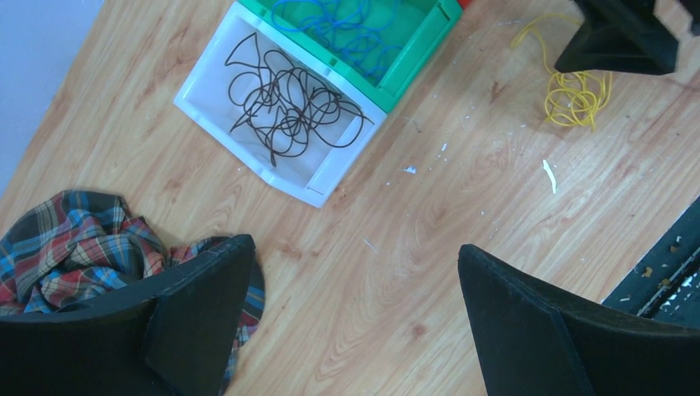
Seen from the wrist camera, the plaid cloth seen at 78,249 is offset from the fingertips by 32.9 centimetres left.
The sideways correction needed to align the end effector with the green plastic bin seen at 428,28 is 6.4 centimetres right.
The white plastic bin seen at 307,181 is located 25.3 centimetres from the end effector's fingertips.
